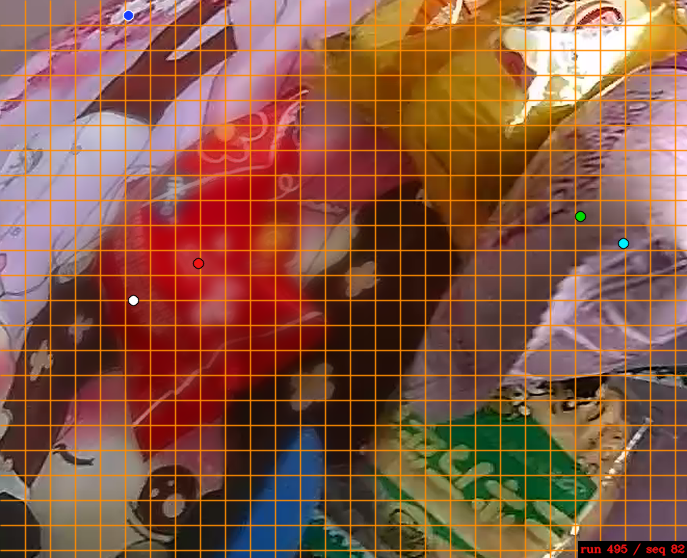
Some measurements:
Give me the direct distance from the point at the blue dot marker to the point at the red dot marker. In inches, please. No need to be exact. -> 12
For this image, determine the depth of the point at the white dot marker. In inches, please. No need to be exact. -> 5
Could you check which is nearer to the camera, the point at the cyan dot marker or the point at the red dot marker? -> point at the cyan dot marker
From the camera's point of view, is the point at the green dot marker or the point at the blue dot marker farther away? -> point at the blue dot marker
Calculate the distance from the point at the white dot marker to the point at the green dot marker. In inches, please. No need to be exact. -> 4
